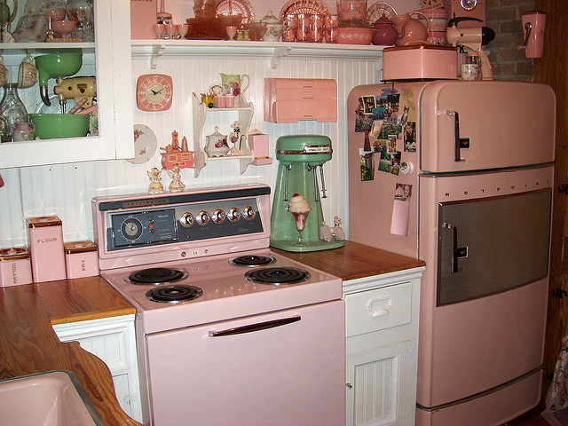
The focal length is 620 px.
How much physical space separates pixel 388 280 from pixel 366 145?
0.65 m

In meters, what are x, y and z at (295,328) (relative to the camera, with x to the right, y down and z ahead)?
(0.04, 0.39, 2.10)

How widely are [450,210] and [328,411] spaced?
890 mm

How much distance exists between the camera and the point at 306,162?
268 centimetres

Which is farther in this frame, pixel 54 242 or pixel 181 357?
pixel 54 242

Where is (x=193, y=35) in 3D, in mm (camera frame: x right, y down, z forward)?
(-354, -688, 2395)

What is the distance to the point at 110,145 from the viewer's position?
214 cm

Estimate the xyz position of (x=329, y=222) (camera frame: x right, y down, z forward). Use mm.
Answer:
(220, 45, 2965)

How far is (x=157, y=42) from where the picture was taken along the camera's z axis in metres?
2.27

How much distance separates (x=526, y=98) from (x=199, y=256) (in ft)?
4.97

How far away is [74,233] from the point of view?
8.02 feet

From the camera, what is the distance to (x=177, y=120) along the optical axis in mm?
2568

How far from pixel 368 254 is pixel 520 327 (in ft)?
2.57

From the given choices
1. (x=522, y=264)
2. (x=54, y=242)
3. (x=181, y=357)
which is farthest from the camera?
(x=522, y=264)

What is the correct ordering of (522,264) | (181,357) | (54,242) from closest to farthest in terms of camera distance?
(181,357)
(54,242)
(522,264)

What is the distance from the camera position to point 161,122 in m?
2.54

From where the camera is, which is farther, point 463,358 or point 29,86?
point 463,358

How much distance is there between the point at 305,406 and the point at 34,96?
4.69 feet

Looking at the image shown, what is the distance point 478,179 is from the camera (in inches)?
96.6

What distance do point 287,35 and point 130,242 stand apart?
43.3 inches

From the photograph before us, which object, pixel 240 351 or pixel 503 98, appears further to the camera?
pixel 503 98

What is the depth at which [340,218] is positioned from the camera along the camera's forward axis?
295 centimetres

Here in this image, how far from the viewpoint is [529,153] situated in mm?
2629
